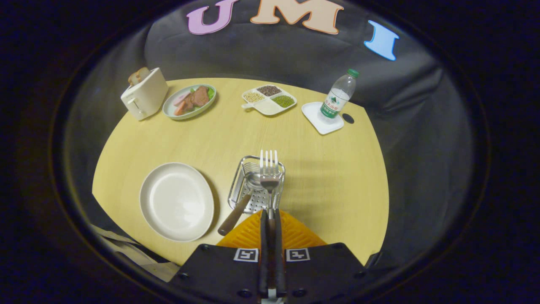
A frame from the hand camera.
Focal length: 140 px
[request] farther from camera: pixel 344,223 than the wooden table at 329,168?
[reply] no
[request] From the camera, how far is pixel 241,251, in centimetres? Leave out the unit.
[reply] 6.2
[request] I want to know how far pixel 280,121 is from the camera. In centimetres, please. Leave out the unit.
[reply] 40.9
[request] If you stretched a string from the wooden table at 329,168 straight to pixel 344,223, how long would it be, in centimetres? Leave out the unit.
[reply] 17.0
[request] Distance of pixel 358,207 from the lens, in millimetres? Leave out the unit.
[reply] 292
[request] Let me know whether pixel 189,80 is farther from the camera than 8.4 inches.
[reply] yes
